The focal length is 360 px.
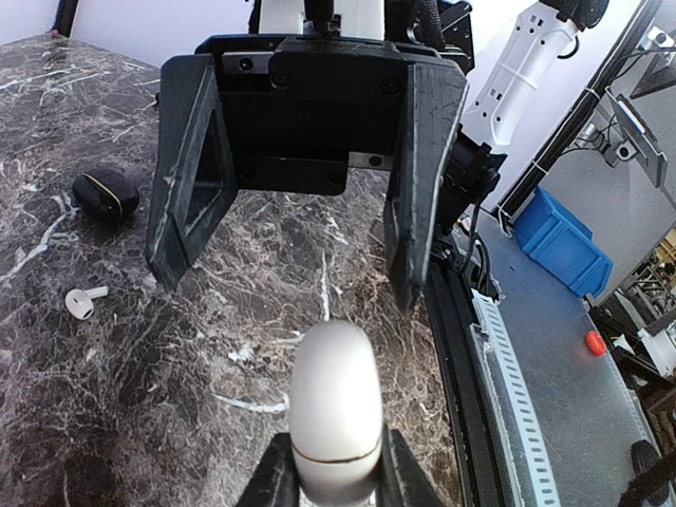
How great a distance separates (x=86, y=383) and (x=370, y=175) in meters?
0.481

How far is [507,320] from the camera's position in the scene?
1.387 ft

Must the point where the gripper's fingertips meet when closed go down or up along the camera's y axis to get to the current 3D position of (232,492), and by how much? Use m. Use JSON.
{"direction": "down", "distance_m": 0.067}

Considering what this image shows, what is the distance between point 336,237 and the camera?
0.375 m

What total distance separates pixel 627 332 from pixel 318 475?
932mm

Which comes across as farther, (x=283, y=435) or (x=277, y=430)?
(x=277, y=430)

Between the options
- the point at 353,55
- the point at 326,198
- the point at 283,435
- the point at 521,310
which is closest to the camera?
the point at 283,435

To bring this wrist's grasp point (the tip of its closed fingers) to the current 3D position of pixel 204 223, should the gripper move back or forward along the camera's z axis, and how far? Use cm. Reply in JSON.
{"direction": "forward", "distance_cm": 3.0}

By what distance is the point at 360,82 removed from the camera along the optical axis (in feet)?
0.387

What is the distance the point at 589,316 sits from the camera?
62.8 centimetres

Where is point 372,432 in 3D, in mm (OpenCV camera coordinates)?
(9, 39, 73)

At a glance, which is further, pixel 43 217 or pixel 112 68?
pixel 112 68

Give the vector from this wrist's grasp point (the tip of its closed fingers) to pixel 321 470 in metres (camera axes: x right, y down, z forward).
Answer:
(-0.004, -0.008, -0.024)

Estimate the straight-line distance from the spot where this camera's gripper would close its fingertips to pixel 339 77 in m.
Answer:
0.119

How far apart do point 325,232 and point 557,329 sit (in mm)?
405

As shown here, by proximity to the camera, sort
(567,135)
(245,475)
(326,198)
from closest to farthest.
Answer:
1. (245,475)
2. (326,198)
3. (567,135)

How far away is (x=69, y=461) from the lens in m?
0.121

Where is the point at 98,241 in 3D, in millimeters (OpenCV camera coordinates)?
(-165, -10, 223)

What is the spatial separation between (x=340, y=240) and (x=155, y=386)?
242mm

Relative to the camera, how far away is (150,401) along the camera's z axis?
0.167 metres

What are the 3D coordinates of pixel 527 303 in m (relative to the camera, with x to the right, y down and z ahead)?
(0.301, 0.074, 0.493)

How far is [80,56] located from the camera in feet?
1.375

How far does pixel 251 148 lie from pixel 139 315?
0.130 metres

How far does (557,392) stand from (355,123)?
1.328ft

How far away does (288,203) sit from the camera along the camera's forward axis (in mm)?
379

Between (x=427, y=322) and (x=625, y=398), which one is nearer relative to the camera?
(x=427, y=322)

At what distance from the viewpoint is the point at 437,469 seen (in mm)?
217
